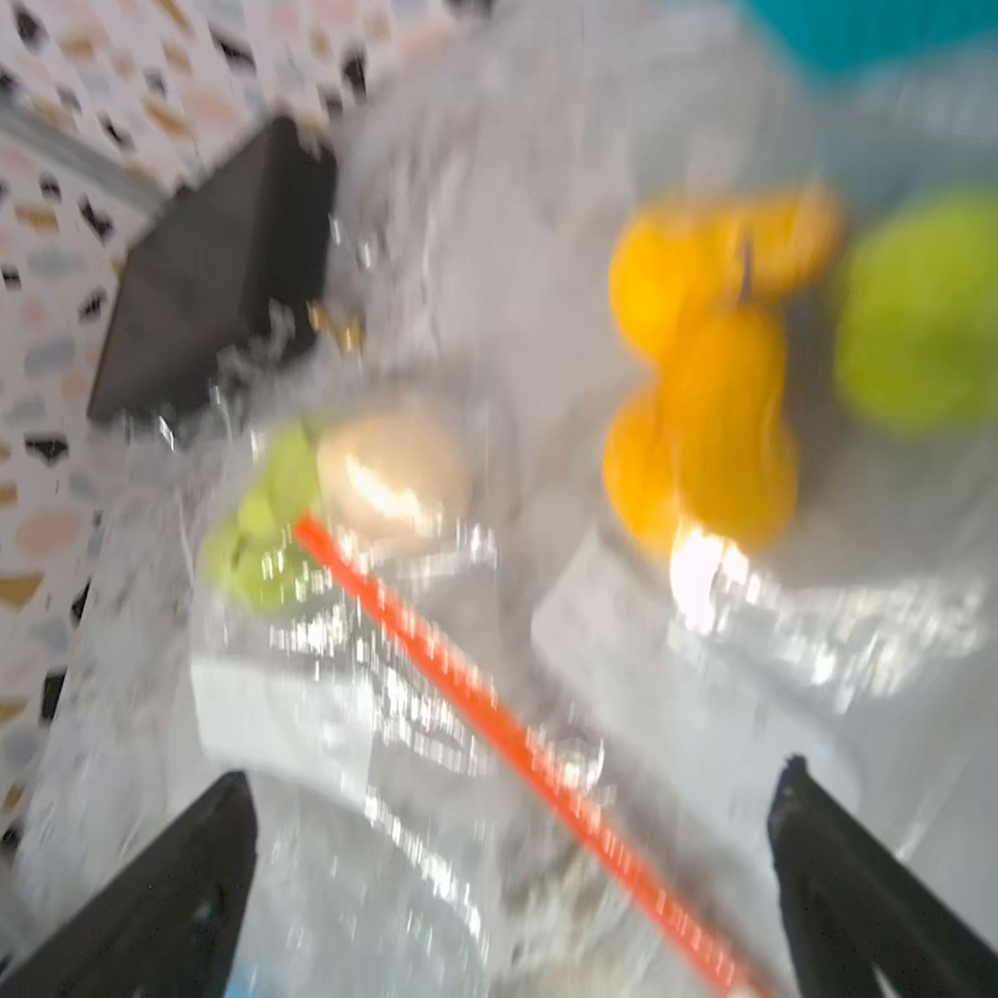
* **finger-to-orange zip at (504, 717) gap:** 176mm.
